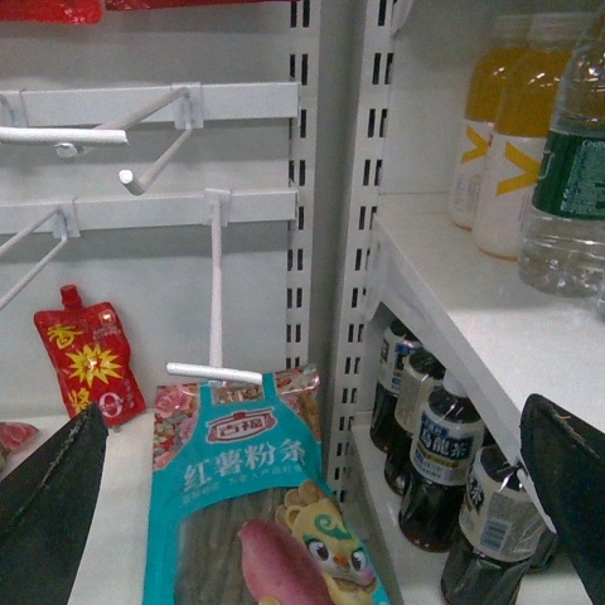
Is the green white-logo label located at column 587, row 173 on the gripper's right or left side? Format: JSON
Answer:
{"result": "right"}
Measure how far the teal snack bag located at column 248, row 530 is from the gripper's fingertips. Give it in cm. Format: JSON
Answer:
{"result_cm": 35.5}
